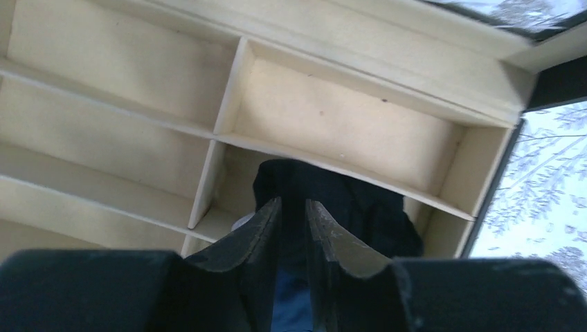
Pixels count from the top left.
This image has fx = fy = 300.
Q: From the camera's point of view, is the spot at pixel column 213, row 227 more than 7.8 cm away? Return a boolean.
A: true
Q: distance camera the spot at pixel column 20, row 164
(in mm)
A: 188 mm
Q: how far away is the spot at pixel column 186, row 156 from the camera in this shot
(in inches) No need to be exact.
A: 8 in
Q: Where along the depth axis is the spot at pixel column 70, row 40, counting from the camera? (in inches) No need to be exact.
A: 8 in
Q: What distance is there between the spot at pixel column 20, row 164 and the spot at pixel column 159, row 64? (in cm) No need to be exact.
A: 11 cm
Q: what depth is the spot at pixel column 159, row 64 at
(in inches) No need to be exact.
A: 8 in
